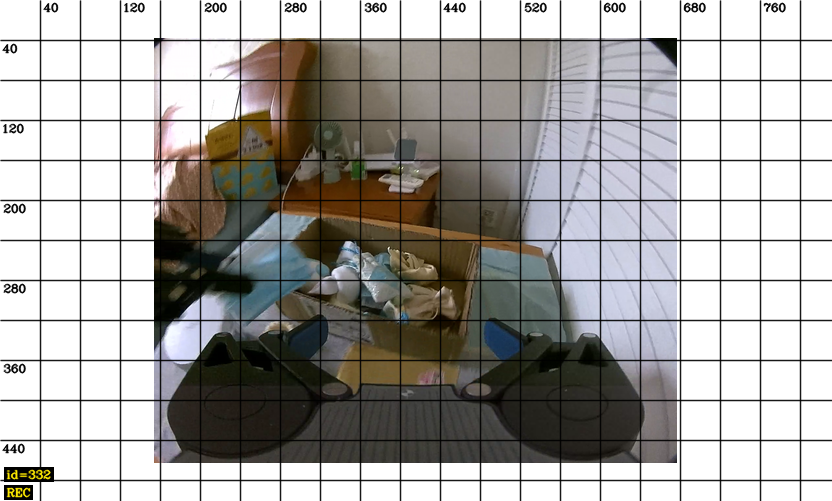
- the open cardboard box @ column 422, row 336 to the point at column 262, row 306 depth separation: 0.040 m.
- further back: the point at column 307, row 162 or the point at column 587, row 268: The point at column 307, row 162.
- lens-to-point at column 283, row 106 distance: 0.665 m.
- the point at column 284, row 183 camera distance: 0.831 m.
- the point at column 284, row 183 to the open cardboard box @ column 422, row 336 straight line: 0.873 m.
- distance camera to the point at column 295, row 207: 0.653 m.
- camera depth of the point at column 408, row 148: 0.669 m.
